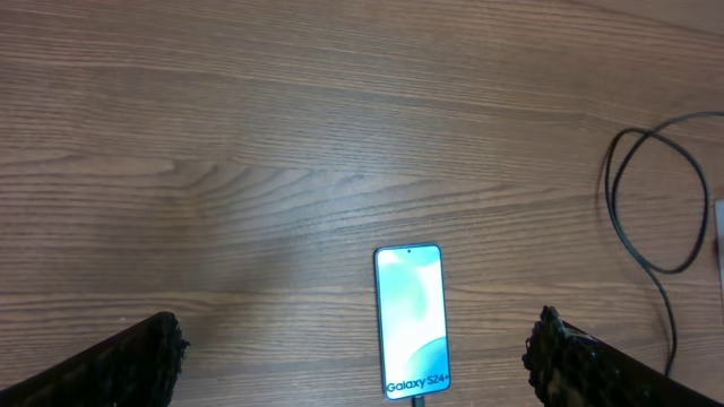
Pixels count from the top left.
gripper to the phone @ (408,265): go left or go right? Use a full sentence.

To bring the tool in line with the phone @ (408,265), nudge it right.

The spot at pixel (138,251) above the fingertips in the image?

Yes.

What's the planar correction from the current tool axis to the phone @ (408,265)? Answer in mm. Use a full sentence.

The sideways and vertical offset from the gripper's axis to the phone @ (408,265) is 50 mm to the right and 161 mm down.

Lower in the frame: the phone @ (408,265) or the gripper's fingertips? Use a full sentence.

The gripper's fingertips are lower in the frame.

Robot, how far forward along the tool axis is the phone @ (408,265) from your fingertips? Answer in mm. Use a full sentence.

Along where the gripper points, the separation between its tips and the phone @ (408,265) is 256 mm.

